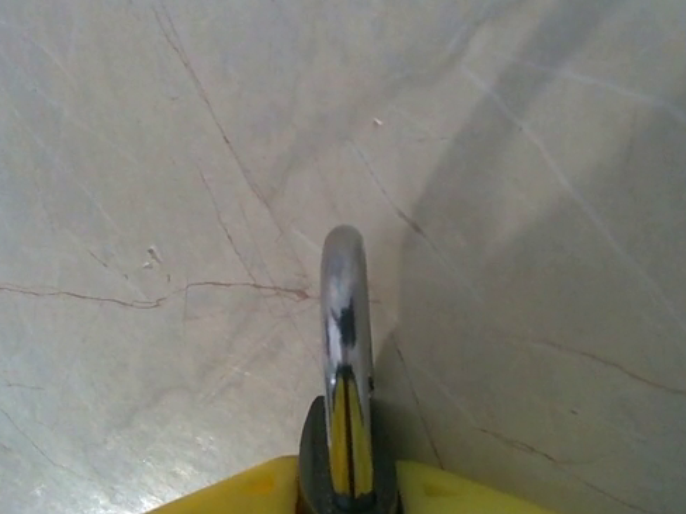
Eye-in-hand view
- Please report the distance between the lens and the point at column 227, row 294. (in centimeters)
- I'd estimate 10.0 cm.
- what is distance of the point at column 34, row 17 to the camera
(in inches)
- Approximately 4.3 in.
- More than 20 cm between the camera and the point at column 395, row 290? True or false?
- False
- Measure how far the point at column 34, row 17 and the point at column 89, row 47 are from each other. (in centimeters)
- Roughly 1.7 cm in a straight line.
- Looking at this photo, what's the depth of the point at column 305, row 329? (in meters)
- 0.093 m or so.
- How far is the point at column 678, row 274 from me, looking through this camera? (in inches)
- The depth is 2.5 in.
